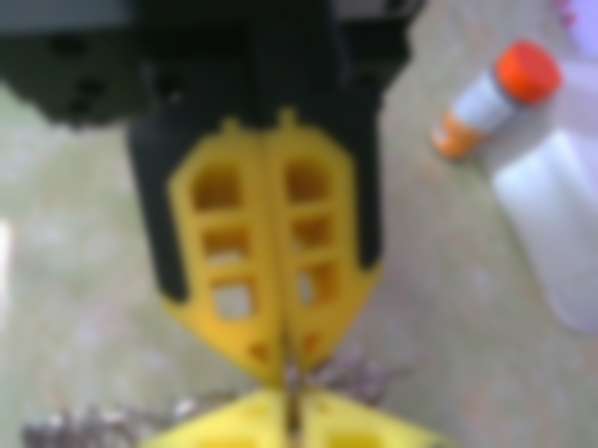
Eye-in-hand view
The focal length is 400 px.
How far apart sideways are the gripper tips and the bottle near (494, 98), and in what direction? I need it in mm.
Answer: Roughly 176 mm to the right.
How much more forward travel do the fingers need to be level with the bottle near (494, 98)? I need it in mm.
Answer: 291 mm or so.
